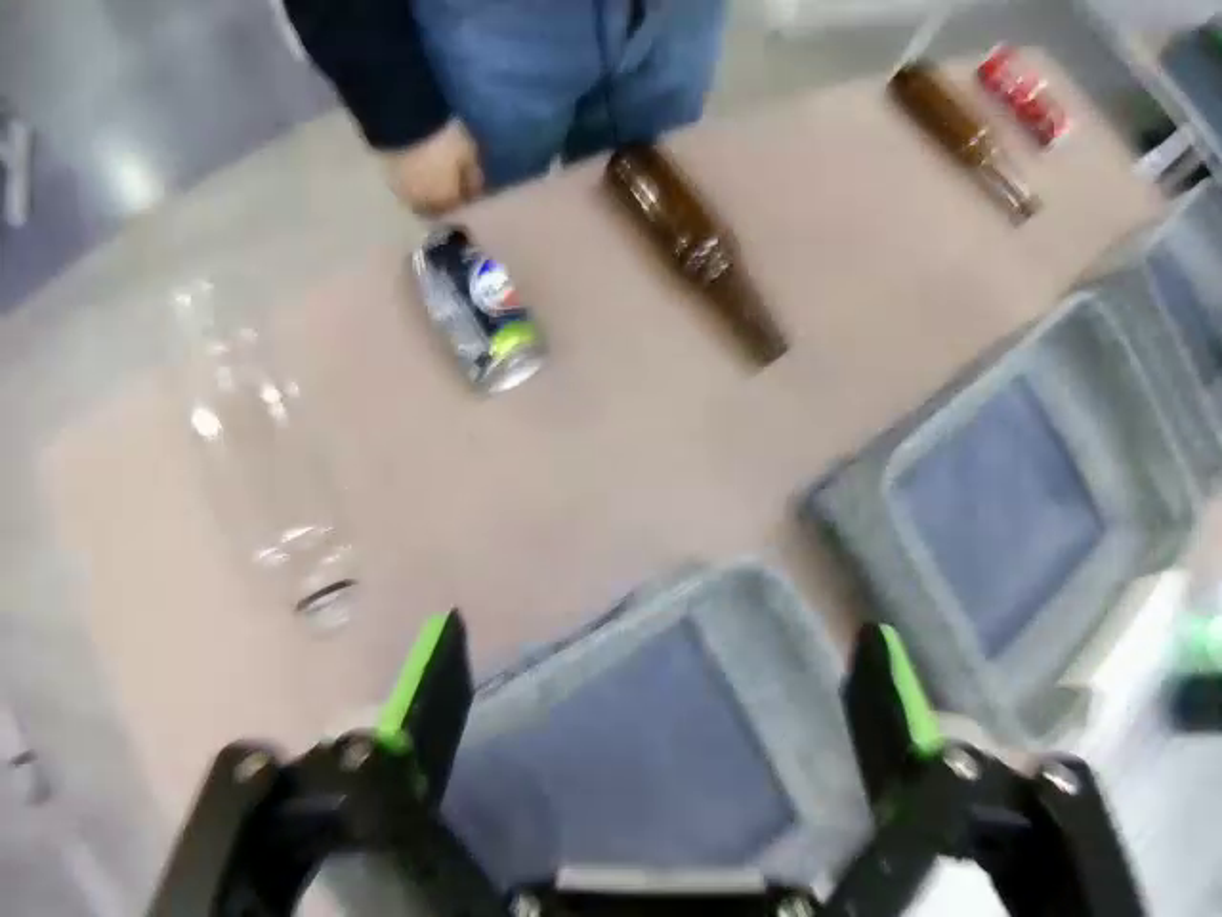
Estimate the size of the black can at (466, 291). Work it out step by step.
Actual size ~ 12.1 cm
Opposite edges: (434, 233), (518, 385)
Apparent size = sqrt((518 - 434)**2 + (385 - 233)**2) = 174 px
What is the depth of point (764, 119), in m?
0.568
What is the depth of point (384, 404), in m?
0.458
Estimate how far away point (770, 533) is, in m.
0.462
